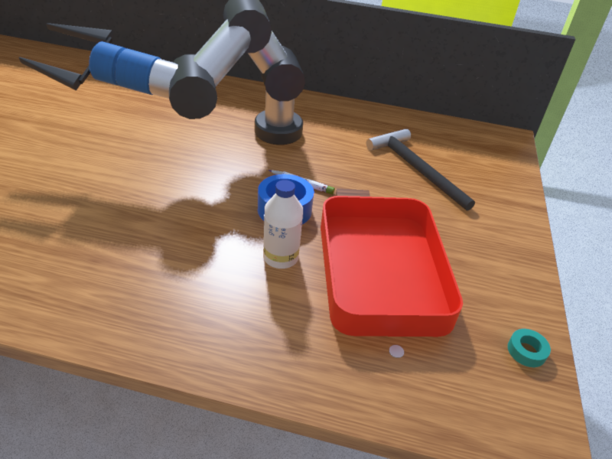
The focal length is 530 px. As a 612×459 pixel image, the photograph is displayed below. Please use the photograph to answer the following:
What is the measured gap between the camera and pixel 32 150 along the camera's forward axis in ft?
3.657

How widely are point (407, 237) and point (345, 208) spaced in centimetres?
12.8

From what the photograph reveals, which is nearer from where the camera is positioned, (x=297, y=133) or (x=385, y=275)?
(x=385, y=275)

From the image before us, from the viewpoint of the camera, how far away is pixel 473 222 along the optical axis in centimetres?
104.6

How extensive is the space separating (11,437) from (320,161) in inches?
42.80

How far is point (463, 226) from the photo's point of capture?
103.5 centimetres

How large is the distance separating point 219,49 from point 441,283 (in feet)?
1.925

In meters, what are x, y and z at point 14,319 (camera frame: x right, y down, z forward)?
(-0.431, 0.133, 0.787)

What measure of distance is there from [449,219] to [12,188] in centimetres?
84.5

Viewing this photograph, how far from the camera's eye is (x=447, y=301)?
0.871 m

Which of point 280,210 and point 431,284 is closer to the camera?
point 280,210

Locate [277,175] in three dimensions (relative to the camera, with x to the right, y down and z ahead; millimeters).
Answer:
(-56, -105, 1031)

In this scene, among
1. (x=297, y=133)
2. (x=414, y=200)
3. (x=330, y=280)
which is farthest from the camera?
(x=297, y=133)

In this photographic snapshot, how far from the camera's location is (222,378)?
2.424 ft

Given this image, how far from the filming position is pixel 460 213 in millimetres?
1065

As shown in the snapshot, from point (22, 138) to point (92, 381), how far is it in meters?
0.746

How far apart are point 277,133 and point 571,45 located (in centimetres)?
69.4

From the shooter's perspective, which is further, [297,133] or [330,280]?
[297,133]

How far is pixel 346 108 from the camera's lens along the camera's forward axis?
136.1cm

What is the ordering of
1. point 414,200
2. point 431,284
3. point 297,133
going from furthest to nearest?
1. point 297,133
2. point 414,200
3. point 431,284

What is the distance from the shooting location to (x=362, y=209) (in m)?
1.014

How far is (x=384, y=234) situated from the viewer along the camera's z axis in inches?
39.08

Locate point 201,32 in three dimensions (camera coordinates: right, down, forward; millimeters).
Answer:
(-273, -514, 1388)
